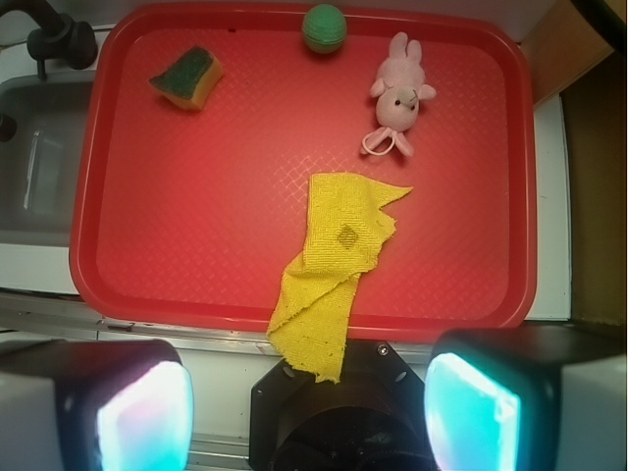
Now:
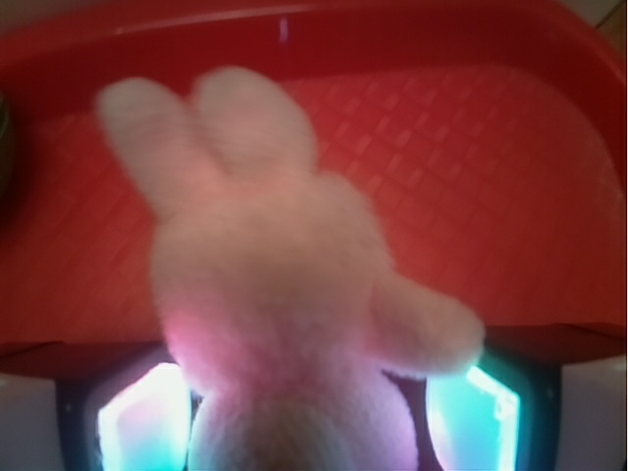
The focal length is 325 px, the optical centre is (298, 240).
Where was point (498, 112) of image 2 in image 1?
[467, 58]
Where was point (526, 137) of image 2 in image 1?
[474, 67]
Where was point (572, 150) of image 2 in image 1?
[490, 74]
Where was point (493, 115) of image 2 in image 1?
[465, 58]
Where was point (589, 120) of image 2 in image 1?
[500, 66]
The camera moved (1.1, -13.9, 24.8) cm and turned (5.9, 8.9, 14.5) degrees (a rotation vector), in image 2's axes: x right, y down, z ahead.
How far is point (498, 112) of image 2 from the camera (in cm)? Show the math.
In image 1: (467, 58)
Lens distortion: too large to triangulate
Depth ≈ 9.3 cm
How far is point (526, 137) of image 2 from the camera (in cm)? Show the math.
In image 1: (474, 67)
Lens distortion: too large to triangulate
Depth ≈ 9.2 cm
